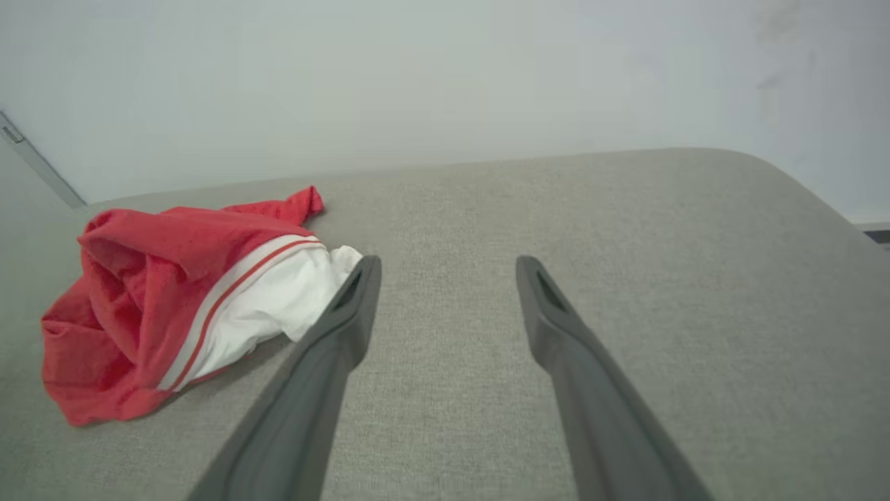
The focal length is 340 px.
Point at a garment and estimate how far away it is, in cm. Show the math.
Pixel: (205, 279)
Edge pixels: (150, 214), (224, 366)
Size in the image = sqrt((224 - 150)^2 + (366 - 214)^2) = 169 px
Actual size: about 11.0 cm
Depth = focal length * actual size / size in the image = 340 * 11.0 / 169 = 22.1 cm
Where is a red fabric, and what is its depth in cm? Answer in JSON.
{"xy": [156, 256], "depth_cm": 20.7}
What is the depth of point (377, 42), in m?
0.510
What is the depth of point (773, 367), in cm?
20.3
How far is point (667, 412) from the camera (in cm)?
19.3
